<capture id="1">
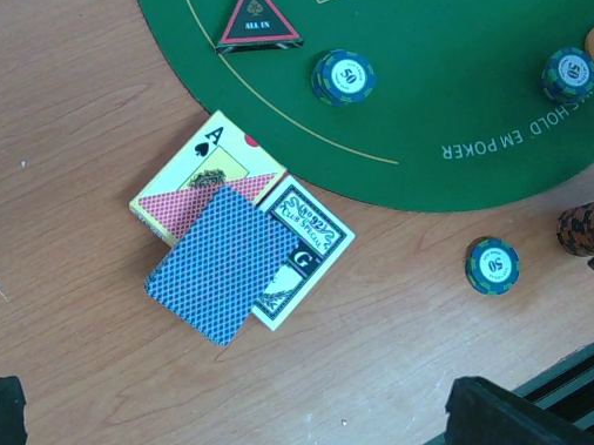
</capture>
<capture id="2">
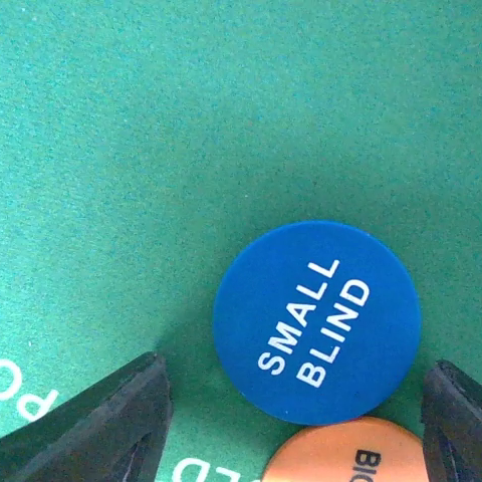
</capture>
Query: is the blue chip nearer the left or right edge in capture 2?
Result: Right
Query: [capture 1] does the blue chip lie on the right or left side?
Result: Right
